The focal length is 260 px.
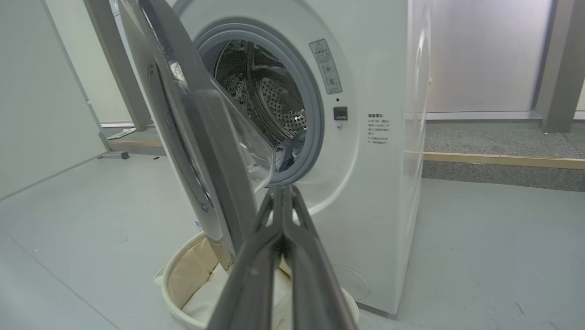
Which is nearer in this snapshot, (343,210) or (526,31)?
(343,210)

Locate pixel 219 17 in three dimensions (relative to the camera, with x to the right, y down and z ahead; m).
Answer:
(-0.134, -0.267, 0.441)

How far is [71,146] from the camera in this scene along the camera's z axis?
1.81 metres

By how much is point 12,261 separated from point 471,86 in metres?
2.12

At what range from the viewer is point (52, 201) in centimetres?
147.6

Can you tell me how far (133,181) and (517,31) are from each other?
6.738 feet

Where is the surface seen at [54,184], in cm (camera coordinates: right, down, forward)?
(-174.0, 14.4, 173.4)

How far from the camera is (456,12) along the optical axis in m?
0.99

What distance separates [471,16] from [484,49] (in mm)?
146

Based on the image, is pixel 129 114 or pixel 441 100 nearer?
pixel 441 100

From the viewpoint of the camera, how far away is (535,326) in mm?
529

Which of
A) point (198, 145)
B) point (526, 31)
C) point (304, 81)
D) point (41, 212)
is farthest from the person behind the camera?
point (41, 212)

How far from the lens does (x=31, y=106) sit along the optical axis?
61.03 inches

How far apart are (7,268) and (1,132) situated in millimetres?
1052

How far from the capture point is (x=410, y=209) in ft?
1.89

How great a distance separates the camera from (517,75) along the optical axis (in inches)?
39.92

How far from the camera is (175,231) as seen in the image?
1004 mm

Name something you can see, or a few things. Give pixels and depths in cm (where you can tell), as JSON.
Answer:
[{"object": "basket", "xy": [182, 275], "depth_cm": 59.2}, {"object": "drum", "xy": [258, 90]}, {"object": "grey post", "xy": [558, 48], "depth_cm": 86.3}]
